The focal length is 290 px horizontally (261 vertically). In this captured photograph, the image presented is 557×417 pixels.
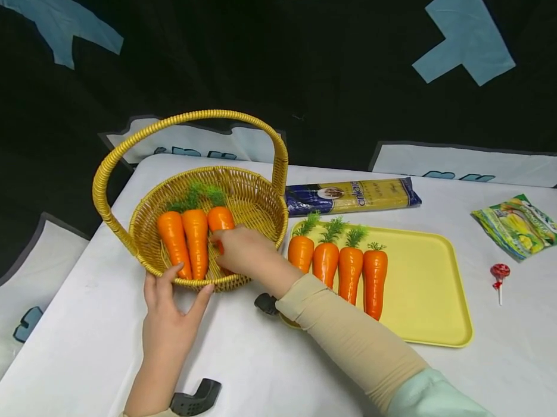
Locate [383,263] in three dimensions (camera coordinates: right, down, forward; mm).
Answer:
(178, 105, 477)

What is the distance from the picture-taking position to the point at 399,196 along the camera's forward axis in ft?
1.879

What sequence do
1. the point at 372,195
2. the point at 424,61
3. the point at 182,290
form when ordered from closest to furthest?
1. the point at 424,61
2. the point at 182,290
3. the point at 372,195

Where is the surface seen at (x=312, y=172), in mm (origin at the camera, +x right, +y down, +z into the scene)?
(79, -91, 657)

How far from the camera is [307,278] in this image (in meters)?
0.365

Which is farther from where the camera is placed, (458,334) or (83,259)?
(83,259)

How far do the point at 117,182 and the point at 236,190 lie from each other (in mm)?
259

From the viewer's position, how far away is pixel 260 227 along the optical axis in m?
0.560

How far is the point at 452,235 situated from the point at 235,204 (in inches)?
17.28

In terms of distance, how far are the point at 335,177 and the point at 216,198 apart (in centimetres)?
27.1

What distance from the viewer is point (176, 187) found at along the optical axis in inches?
21.94

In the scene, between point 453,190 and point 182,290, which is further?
point 453,190

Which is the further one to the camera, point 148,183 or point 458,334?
point 148,183

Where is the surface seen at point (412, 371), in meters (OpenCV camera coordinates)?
(0.134, 0.182, 0.281)

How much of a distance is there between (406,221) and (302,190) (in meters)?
0.226

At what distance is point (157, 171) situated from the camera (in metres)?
0.657

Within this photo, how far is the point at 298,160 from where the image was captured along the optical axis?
0.646 meters

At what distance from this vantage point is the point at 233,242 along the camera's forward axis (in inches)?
16.54

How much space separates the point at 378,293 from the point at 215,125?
0.449 metres

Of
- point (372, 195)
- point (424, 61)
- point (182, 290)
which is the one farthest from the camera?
point (372, 195)

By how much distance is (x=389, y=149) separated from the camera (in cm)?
58.2

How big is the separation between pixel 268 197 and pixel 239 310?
0.232m

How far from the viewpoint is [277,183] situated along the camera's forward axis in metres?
0.499
